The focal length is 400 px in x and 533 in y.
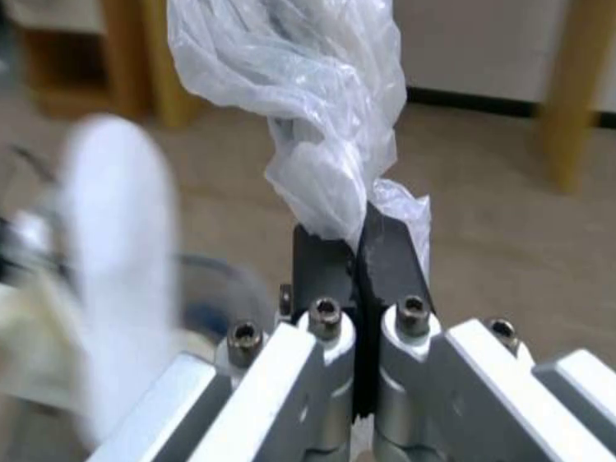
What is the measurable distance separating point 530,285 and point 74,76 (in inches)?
69.14

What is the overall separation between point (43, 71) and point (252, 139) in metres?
0.863

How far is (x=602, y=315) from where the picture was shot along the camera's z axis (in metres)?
0.896

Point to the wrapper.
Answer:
(297, 55)

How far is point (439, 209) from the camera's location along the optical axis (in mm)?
1165

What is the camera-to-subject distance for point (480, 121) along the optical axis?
1575 mm

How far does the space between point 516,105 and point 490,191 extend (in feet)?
1.714

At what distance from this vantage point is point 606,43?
100.9 cm

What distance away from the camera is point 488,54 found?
153.7 cm

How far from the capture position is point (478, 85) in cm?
159.5

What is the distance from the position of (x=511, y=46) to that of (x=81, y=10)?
5.094ft

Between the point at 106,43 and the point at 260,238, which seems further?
the point at 106,43

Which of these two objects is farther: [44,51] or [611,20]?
[44,51]

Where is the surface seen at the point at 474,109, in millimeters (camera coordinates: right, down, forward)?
(685, -376, 1639)

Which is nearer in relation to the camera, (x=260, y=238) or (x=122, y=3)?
(x=260, y=238)

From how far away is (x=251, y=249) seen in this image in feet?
3.426

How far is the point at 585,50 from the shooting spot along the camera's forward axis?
111.1 centimetres

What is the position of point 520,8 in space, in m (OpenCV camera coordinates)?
(0.777, -0.612, 1.443)
